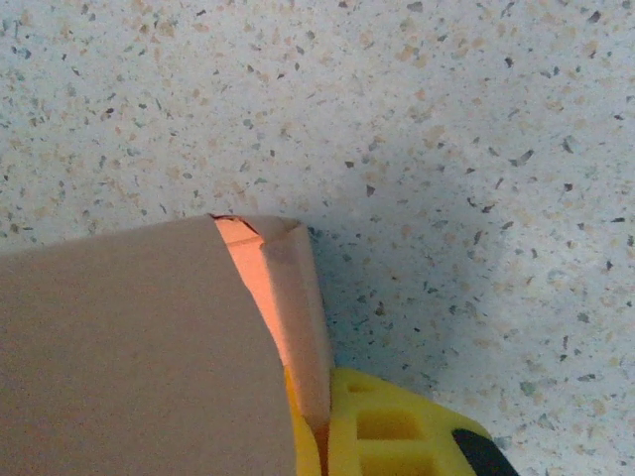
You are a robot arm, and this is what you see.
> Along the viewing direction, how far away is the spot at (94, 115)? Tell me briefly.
11.2 cm or so.
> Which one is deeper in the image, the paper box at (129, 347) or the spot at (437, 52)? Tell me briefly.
I'd go with the spot at (437, 52).
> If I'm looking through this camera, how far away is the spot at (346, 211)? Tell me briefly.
It's 10.3 cm away.
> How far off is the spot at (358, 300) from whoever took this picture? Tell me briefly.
Close to 10.6 cm.
